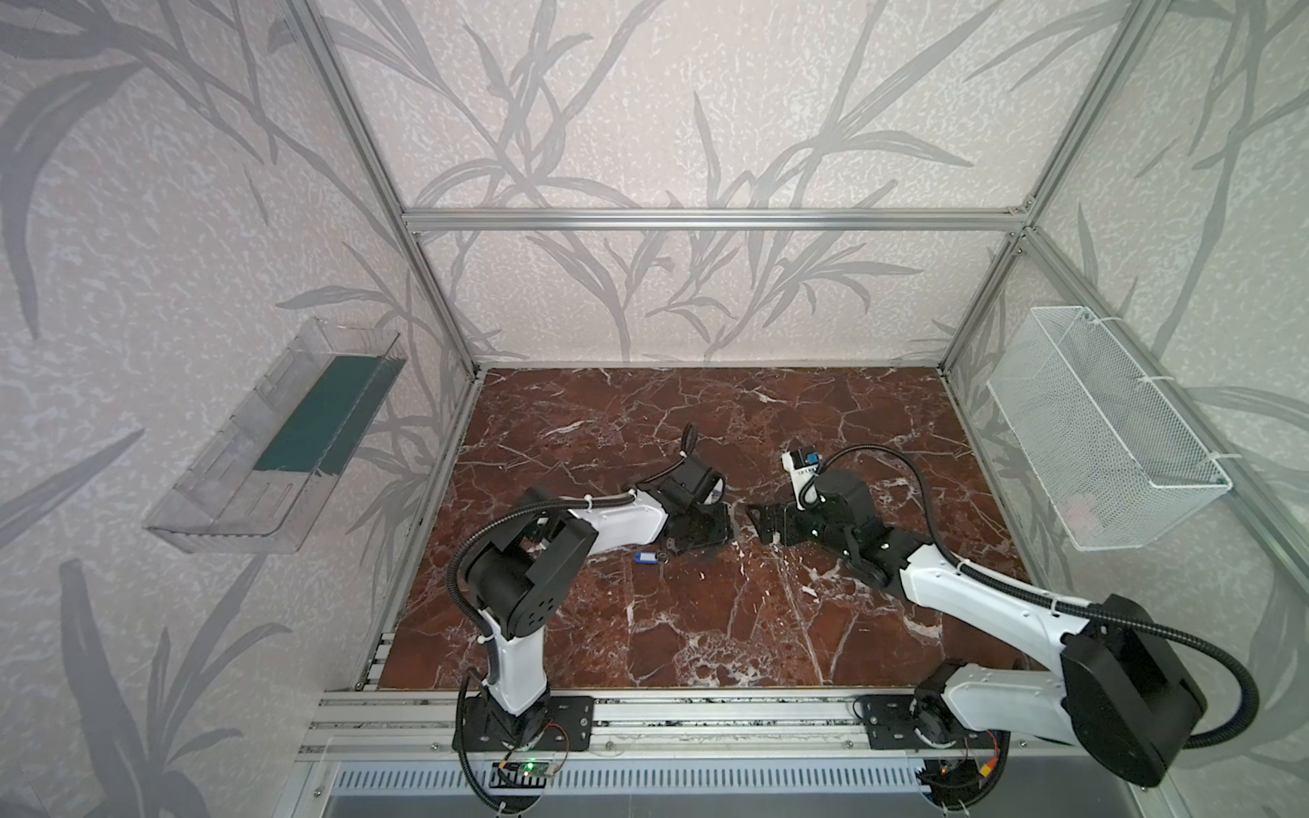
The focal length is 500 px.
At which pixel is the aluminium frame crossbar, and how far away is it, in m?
(988, 221), 0.973 m
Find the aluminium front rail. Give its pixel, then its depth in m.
(343, 724), 0.764 m
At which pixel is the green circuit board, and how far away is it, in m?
(523, 768), 0.717 m
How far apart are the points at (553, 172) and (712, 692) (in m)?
0.934
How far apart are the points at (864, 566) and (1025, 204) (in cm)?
79.6
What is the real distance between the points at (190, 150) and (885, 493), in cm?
116.2
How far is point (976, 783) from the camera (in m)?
0.711
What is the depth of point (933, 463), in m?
1.065
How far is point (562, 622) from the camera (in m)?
0.851
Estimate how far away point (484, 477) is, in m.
1.044
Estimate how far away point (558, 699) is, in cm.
76.7
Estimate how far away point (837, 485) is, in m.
0.663
